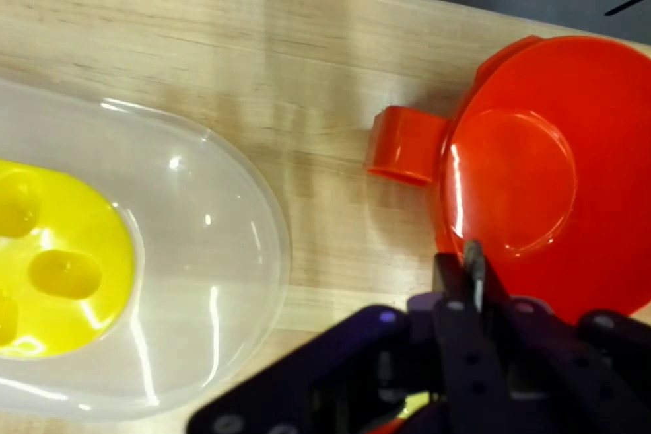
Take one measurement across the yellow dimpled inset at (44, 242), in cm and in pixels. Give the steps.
Actual span ≈ 8.4 cm
Endpoints: (44, 169), (44, 356)
Span in the image = 356 − 169 = 187 px
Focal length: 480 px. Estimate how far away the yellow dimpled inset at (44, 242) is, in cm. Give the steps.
Distance from the camera = focal length × actual span ÷ span in the image = 480 × 8.4 ÷ 187 = 21.6 cm
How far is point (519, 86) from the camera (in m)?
0.264
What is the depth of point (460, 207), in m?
0.296
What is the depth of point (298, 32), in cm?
26.7
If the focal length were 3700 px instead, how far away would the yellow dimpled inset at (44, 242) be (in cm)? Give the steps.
Distance from the camera = focal length × actual span ÷ span in the image = 3700 × 8.4 ÷ 187 = 166.2 cm
